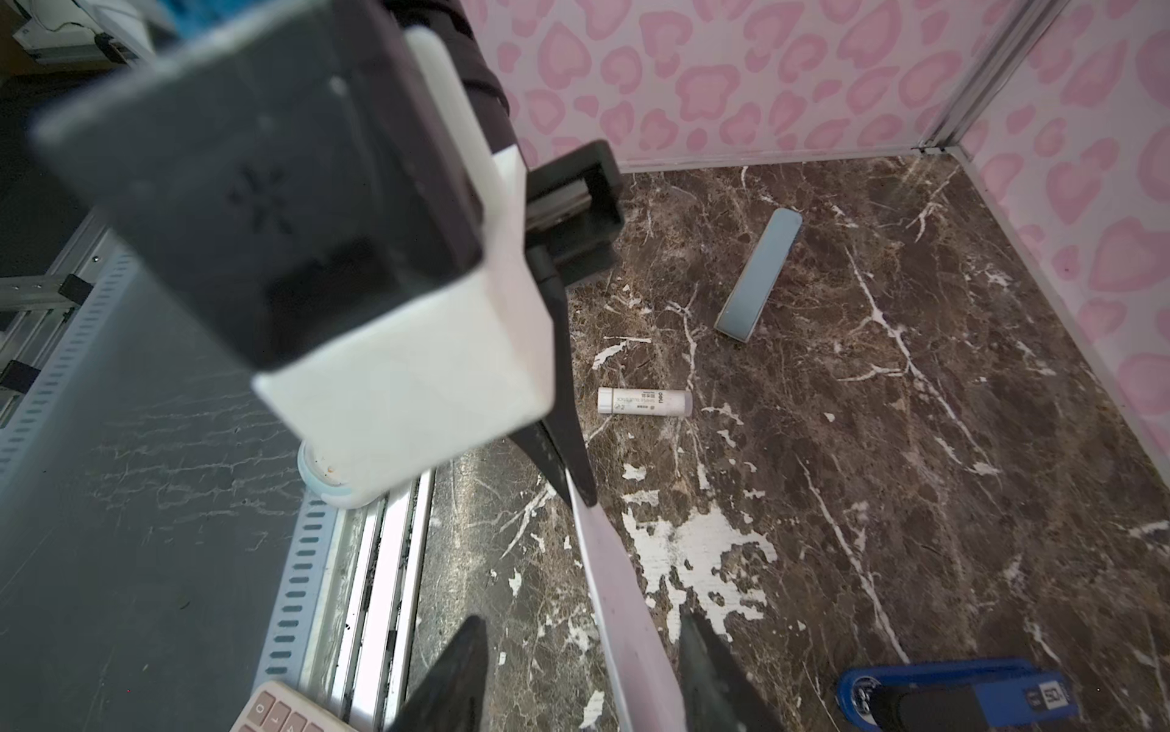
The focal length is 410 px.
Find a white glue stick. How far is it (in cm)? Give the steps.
Pixel: (660, 402)
Edge pixels: (597, 400), (692, 403)
Span in pixels = √((692 − 597)² + (403 − 400)²) = 95 px
Physical span ≈ 9.7 cm
Depth = focal length × physical span ÷ span in pixels = 410 × 9.7 ÷ 95 = 41.9 cm
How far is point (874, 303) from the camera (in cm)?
48.6
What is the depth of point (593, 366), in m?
0.47
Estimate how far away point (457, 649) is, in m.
0.08
